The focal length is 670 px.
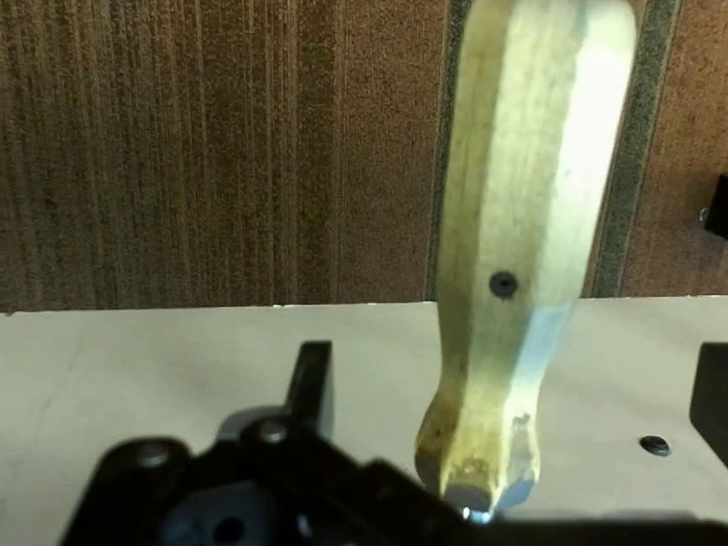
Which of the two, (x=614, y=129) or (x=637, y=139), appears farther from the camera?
(x=637, y=139)

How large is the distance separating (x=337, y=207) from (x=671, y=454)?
0.753 metres

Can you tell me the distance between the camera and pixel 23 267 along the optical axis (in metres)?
0.941

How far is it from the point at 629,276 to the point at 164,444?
121.2 centimetres

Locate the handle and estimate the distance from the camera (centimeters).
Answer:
[527,189], 13.5 centimeters

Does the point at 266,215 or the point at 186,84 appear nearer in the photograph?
the point at 186,84

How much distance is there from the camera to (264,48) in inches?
35.76

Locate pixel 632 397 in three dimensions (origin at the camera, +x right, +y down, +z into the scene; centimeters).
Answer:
(14.5, 6.8, 35.7)

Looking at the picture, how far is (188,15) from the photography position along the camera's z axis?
34.33 inches

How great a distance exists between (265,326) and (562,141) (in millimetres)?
291

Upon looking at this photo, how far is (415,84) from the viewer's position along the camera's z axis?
976mm

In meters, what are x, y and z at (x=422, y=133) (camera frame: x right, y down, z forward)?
(0.088, -0.208, 1.005)

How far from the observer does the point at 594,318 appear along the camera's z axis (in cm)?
45.0

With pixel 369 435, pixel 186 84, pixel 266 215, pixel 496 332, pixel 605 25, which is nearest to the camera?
pixel 605 25

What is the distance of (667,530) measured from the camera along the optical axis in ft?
0.304

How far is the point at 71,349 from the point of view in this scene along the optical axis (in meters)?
0.357

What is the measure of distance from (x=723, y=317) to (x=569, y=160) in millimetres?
403

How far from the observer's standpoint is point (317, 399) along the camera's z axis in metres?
0.128
